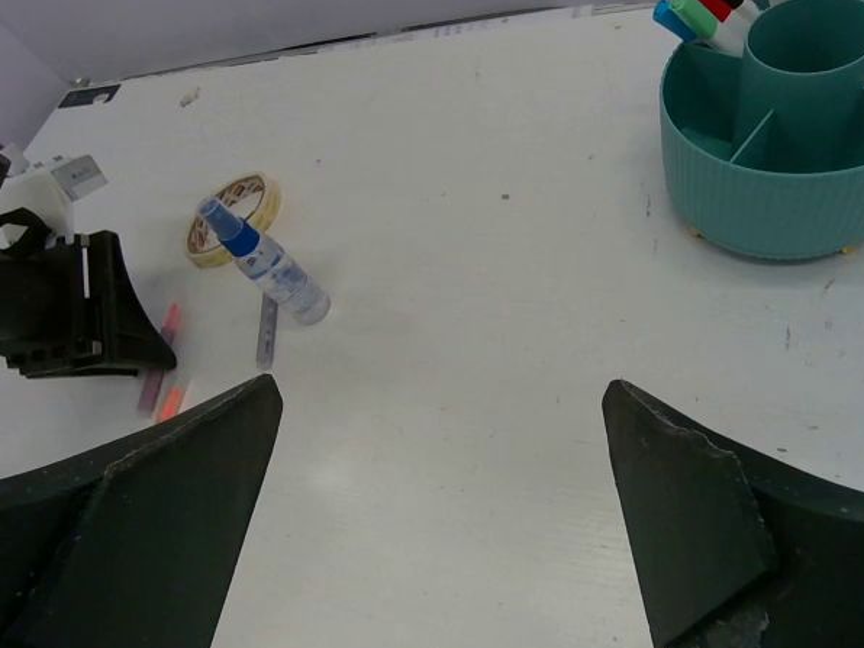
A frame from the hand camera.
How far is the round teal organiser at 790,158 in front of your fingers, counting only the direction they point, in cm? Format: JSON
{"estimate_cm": 20}
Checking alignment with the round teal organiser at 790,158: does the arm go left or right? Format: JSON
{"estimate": "right"}
